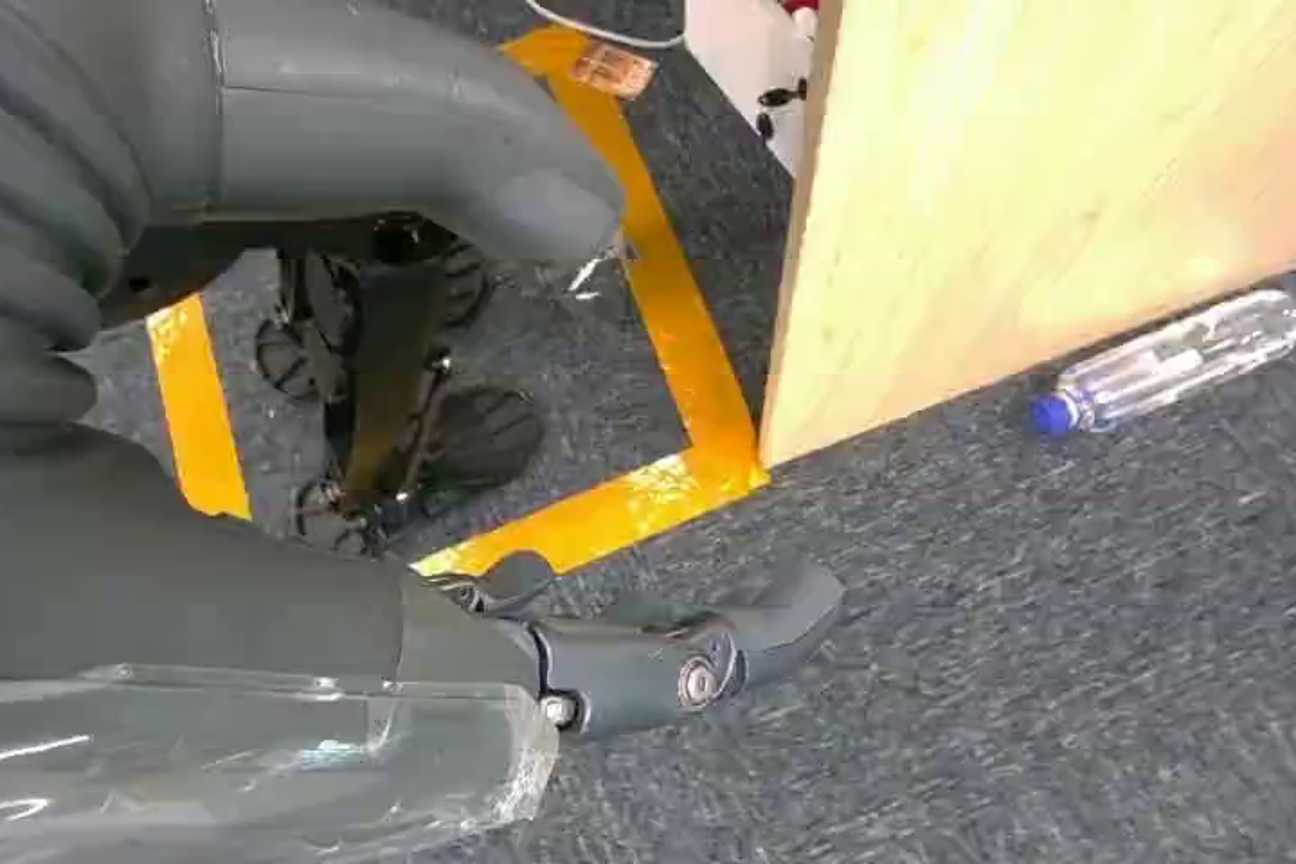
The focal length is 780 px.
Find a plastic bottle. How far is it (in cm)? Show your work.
Pixel: (1178, 360)
Edges: (1155, 331), (1182, 396)
Size in pixels = √((1182 - 1155)² + (396 - 331)²) = 70 px
True size ≈ 6.2 cm
Depth = focal length · true size / size in pixels = 780 · 6.2 / 70 = 69.1 cm
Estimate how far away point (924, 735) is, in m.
0.642
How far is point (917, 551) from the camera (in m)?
0.696
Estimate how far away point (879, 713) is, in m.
0.651
